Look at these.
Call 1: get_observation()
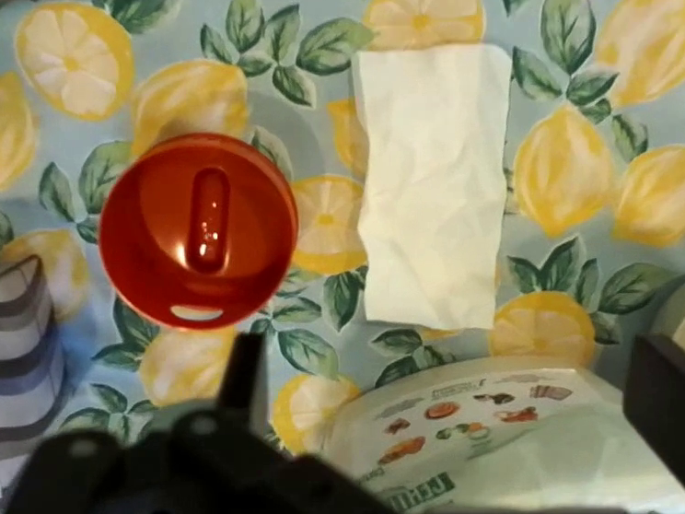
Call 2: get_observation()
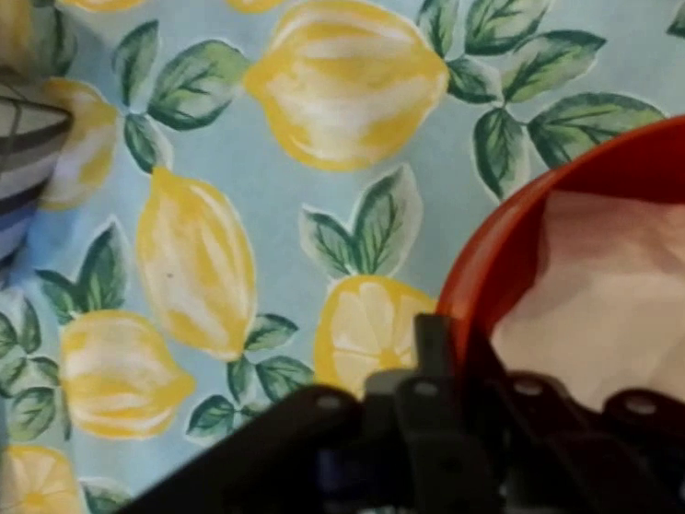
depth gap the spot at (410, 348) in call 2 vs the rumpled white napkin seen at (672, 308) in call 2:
3.6 in
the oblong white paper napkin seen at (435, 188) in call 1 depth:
17.8 in
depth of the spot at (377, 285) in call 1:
18.5 in
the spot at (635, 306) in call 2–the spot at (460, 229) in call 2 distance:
3.6 in
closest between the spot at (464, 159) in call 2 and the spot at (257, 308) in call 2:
The spot at (464, 159) in call 2
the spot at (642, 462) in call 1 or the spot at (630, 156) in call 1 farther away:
The spot at (630, 156) in call 1
